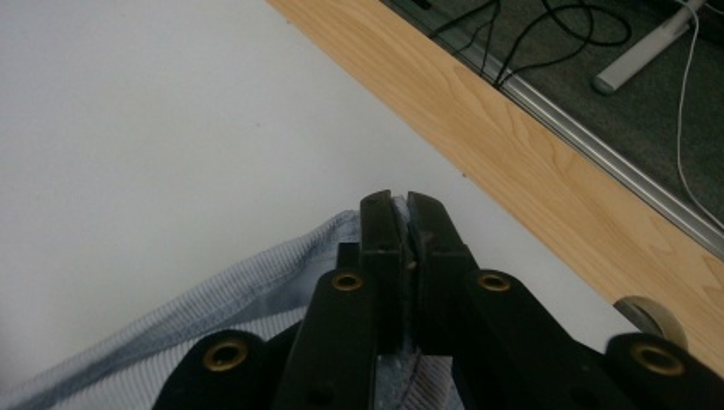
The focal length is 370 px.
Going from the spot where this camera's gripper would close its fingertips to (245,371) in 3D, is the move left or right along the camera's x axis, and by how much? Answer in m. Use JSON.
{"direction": "left", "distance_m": 0.026}

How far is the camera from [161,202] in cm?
24.4

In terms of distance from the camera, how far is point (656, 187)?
99.7 cm

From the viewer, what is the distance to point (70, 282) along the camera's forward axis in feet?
0.718

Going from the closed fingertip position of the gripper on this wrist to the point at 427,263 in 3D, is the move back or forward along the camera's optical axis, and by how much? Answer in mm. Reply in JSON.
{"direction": "back", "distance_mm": 32}

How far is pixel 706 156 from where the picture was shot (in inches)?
41.60

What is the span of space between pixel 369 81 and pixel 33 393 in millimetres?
292

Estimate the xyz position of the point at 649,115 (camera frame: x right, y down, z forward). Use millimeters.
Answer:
(870, -269, 1110)

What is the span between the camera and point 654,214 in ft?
0.912

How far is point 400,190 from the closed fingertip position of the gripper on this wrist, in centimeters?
14.5

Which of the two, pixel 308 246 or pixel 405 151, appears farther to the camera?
pixel 405 151

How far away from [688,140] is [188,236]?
137.5cm

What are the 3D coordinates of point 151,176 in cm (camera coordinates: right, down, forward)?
(-14.3, -1.9, 25.1)

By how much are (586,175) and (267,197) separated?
24.4cm

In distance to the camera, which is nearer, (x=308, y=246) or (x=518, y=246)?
(x=308, y=246)

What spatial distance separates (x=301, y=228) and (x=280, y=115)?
3.66 inches

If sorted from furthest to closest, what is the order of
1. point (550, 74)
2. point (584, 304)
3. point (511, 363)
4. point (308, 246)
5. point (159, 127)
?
point (550, 74), point (159, 127), point (584, 304), point (308, 246), point (511, 363)

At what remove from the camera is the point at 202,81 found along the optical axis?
28.9 centimetres

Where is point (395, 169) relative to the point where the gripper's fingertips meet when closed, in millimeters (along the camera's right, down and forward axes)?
(15, -31, 150)

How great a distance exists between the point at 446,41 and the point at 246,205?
45.11 inches

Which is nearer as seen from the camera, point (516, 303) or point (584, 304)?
point (516, 303)

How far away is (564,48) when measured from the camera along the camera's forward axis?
47.84 inches

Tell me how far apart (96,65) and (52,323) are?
0.198 meters

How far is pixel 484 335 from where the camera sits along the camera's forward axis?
2.48 inches

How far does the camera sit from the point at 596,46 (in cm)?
122.7

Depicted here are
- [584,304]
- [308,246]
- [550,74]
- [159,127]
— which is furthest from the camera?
[550,74]

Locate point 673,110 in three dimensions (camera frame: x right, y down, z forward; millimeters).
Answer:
(952, -288, 1123)
